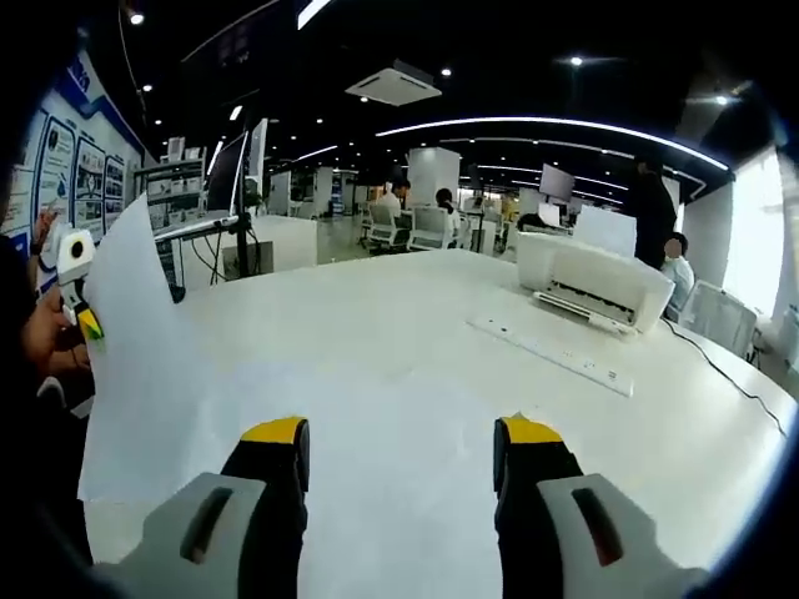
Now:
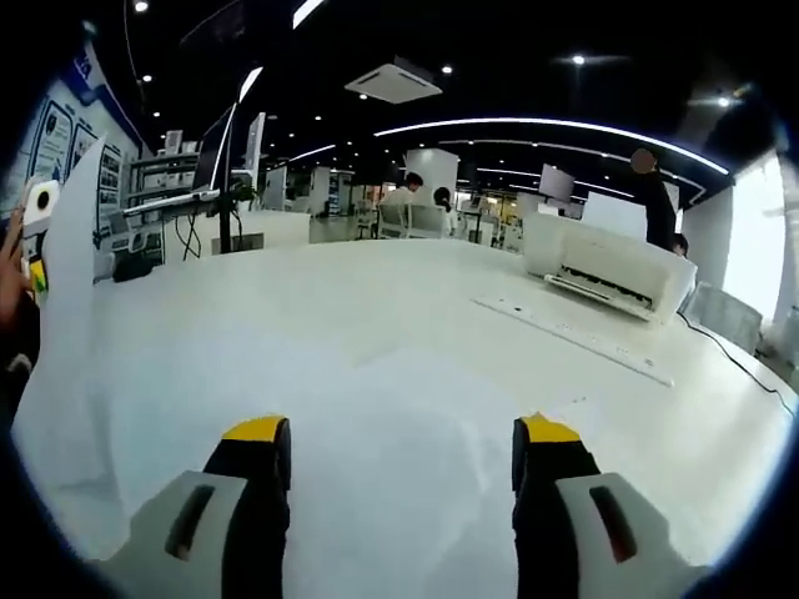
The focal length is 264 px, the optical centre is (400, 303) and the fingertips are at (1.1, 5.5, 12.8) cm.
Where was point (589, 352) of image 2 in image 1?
[560, 368]
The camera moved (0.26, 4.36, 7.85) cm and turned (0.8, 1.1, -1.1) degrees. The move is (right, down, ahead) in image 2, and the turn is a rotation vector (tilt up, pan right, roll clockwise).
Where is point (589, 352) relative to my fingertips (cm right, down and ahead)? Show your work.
Same point in image 1: (560, 368)
Lens distortion: too large to triangulate
Depth by eye ≈ 23.1 cm
Right of the camera ≈ 20.8 cm
Down from the camera ≈ 5.4 cm
From the fingertips = (right, down, depth) - fingertips = (20.8, 5.4, 23.1) - (1.1, 5.5, 12.8) = (19.7, -0.1, 10.3) cm
Between the fingers? no
